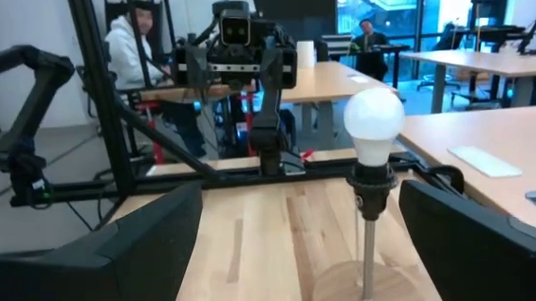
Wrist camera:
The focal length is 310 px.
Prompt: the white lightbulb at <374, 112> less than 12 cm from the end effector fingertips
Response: No

